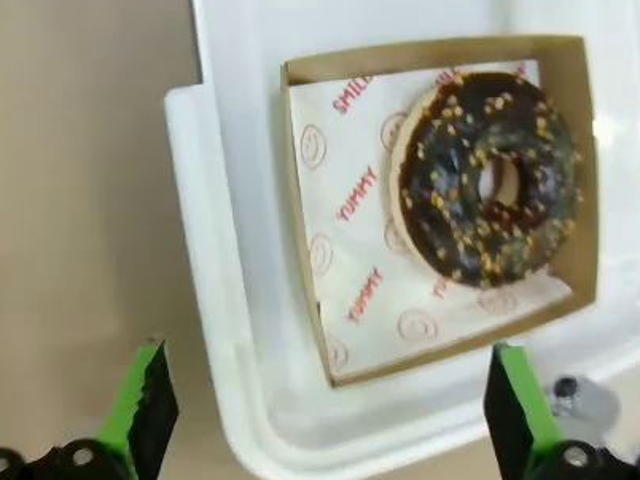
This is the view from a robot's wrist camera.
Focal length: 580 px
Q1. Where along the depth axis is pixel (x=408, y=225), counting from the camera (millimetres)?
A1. 232

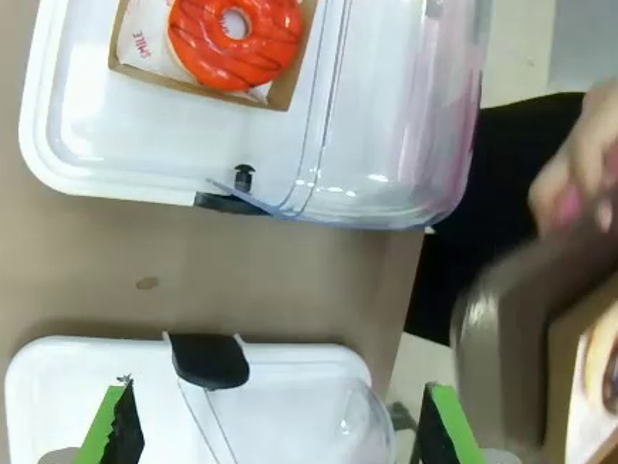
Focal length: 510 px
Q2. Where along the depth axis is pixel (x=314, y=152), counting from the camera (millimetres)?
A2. 220

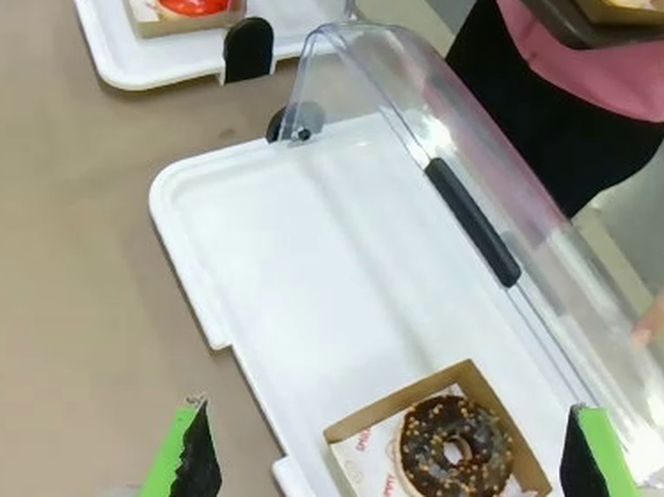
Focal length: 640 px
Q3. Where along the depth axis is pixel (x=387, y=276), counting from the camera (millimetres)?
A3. 577

